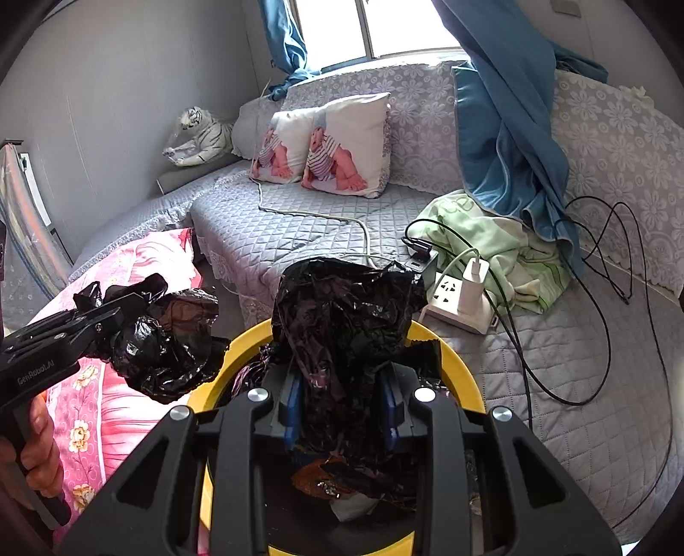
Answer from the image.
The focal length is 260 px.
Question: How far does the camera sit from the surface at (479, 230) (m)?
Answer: 0.420 m

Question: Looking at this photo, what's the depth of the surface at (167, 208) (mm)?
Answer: 1227 mm

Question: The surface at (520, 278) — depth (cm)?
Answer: 37.3 cm

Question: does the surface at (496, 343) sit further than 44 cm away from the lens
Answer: nope

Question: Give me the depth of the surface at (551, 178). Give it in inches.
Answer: 15.7 in

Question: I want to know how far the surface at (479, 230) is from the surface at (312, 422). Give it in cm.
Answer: 44.1 cm

